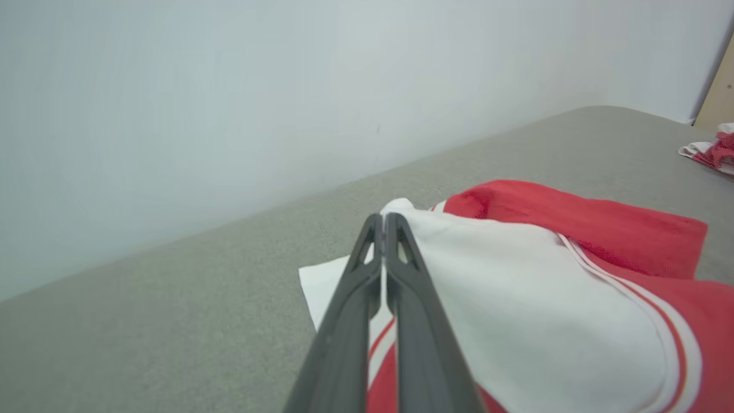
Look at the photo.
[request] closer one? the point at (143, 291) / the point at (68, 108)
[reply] The point at (143, 291)
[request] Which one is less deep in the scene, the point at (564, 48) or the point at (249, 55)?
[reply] The point at (249, 55)
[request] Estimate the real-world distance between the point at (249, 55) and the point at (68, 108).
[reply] 22.4cm
